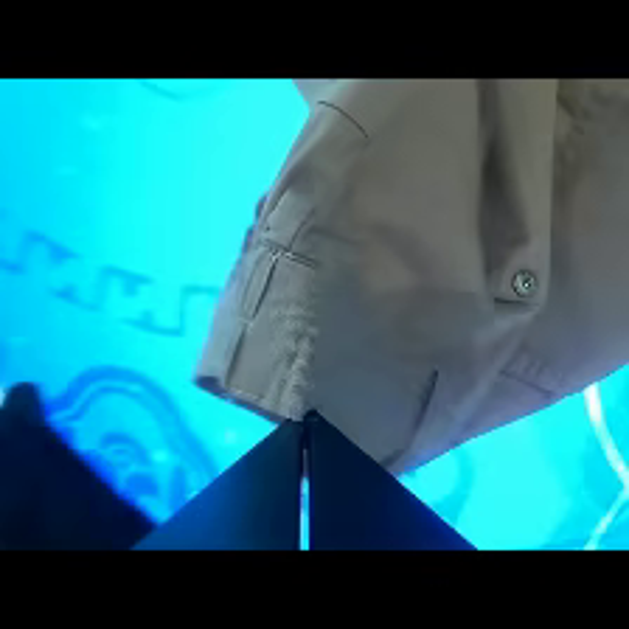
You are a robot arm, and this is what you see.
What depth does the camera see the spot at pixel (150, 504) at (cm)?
43.3
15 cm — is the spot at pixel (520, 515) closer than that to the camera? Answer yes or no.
no
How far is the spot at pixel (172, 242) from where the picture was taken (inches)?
15.6
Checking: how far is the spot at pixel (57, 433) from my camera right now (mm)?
458
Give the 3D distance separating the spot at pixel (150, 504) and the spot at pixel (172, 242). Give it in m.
0.169
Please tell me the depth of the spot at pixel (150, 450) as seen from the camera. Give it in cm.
42.8
